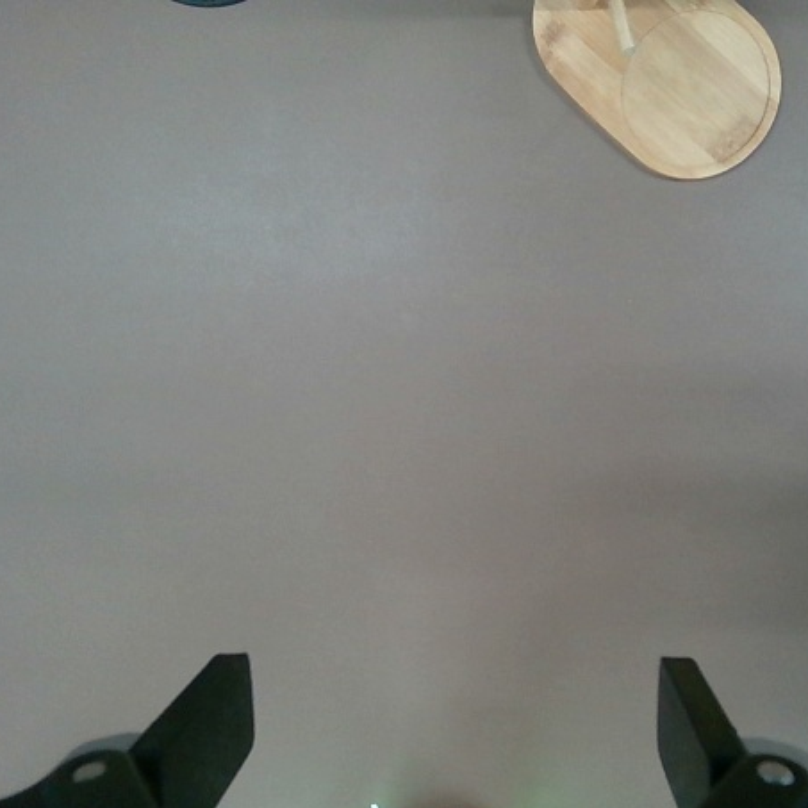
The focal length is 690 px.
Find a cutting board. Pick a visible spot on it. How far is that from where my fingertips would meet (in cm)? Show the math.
Where the fingertips would meet: at (454, 697), depth: about 16.4 cm
Cutting board: at (689, 106), depth: about 55.8 cm
Forward = object depth - fingertip depth = 55.8 - 16.4 = 39.4 cm
Right of the fingertips: about 16.6 cm
Down from the fingertips: about -33.0 cm
Straight-line distance = sqrt(forward^2 + right^2 + down^2) = sqrt(39.4^2 + 16.6^2 + (-33.0)^2) = 54.0 cm
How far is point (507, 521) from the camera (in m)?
0.644
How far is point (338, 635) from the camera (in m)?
0.674
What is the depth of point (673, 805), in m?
0.699
